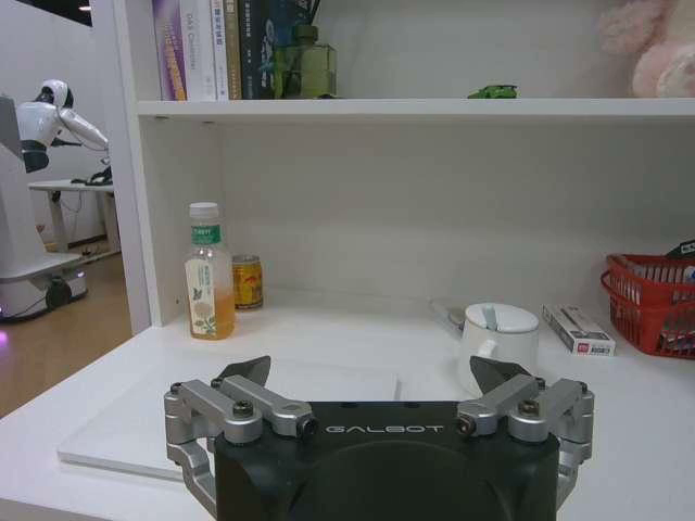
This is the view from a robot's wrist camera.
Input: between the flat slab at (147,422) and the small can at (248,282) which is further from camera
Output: The small can.
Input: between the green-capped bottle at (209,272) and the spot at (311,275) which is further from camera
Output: The spot at (311,275).
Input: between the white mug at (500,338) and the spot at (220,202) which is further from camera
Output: The spot at (220,202).
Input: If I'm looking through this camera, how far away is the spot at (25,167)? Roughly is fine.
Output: 246 centimetres.
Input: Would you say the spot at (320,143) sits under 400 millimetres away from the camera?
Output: No.
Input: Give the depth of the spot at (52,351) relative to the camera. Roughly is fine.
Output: 218 centimetres.
